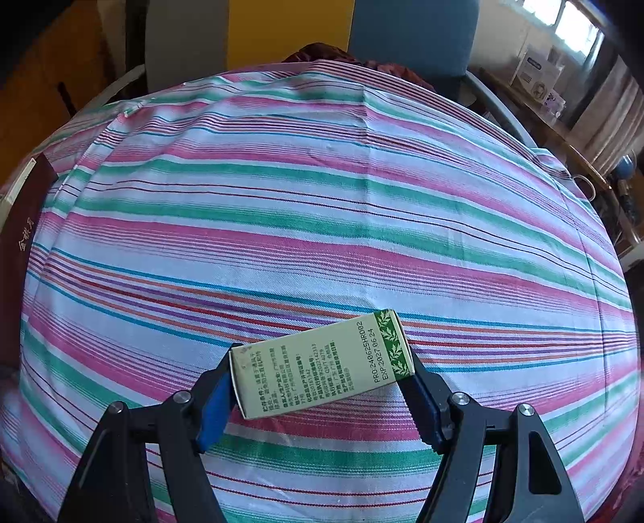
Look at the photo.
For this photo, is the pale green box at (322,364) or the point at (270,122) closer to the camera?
pale green box at (322,364)
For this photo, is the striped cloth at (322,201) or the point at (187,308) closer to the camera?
point at (187,308)
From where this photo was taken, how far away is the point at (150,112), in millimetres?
198
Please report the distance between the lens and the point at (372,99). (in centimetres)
21.7
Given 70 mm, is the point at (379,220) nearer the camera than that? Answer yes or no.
no
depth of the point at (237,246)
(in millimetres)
142
